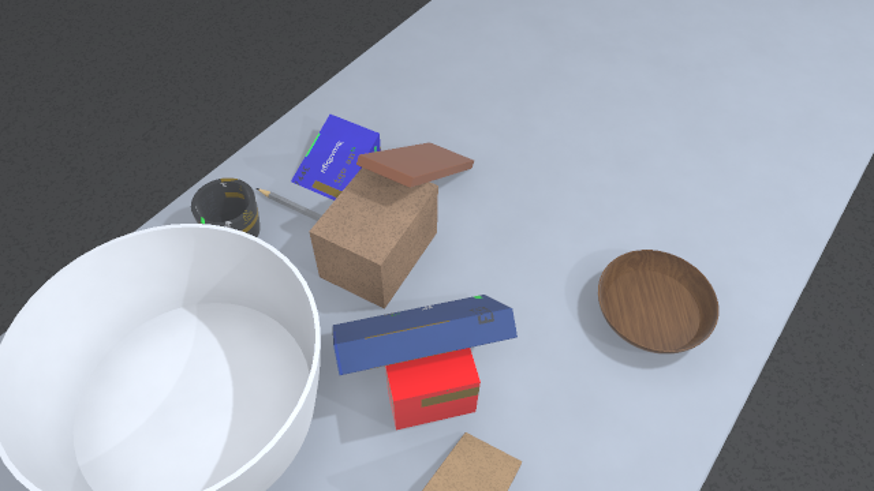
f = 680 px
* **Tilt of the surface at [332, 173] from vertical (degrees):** 71
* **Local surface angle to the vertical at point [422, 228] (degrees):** 0
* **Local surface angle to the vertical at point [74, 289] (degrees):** 8
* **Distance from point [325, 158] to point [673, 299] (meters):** 0.382
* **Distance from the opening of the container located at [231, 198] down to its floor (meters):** 0.042
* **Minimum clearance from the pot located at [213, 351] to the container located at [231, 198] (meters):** 0.044
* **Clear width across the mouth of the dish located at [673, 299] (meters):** 0.106
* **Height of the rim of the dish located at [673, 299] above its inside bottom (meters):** 0.020
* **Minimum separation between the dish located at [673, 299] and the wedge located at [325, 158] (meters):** 0.273
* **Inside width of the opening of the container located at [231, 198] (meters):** 0.051
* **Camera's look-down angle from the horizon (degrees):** 54
